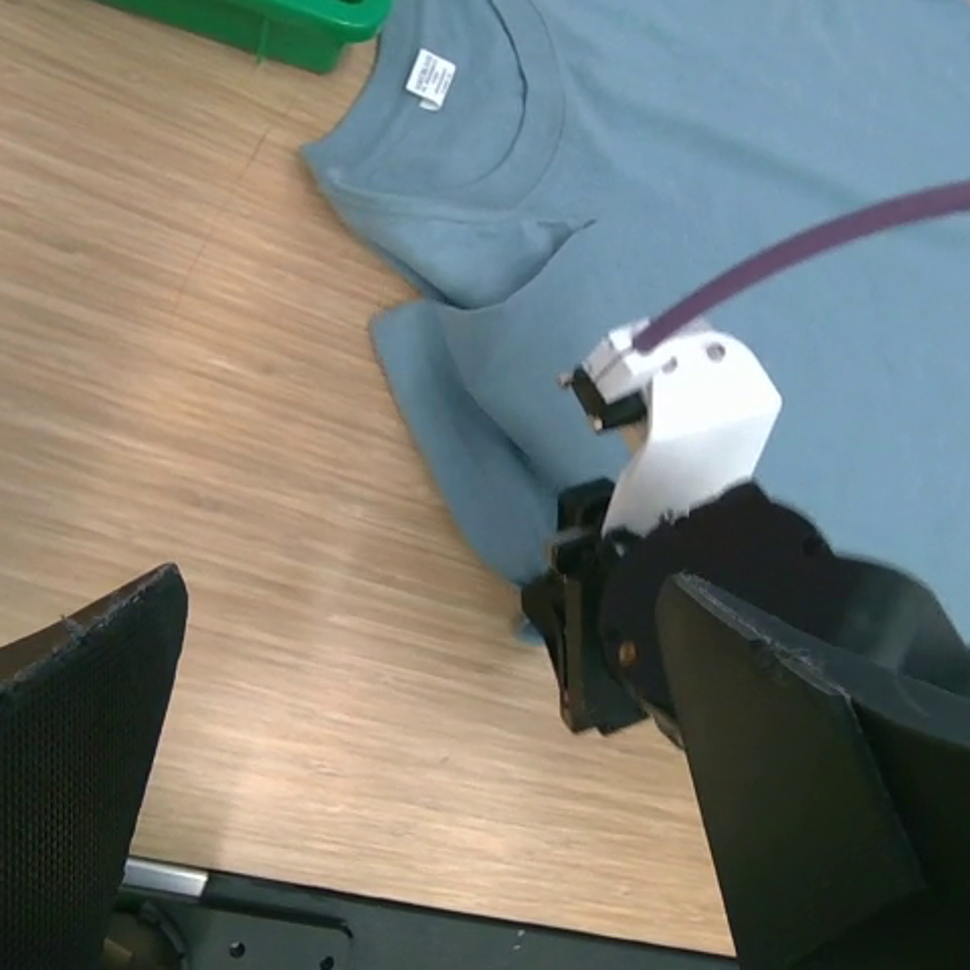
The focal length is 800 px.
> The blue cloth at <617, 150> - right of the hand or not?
yes
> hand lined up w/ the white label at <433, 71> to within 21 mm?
no
